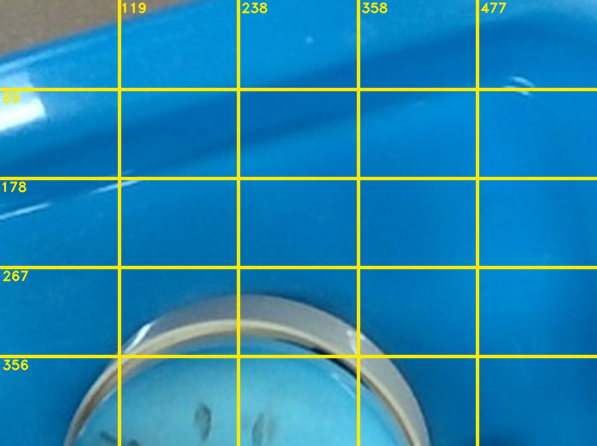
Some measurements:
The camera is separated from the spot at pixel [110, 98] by 124 mm.
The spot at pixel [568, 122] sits 143 mm from the camera.
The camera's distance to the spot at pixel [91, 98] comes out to 124 mm.
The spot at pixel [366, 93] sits 142 mm from the camera.
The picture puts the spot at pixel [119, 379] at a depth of 144 mm.
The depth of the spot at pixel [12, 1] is 155 mm.
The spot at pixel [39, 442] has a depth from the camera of 169 mm.
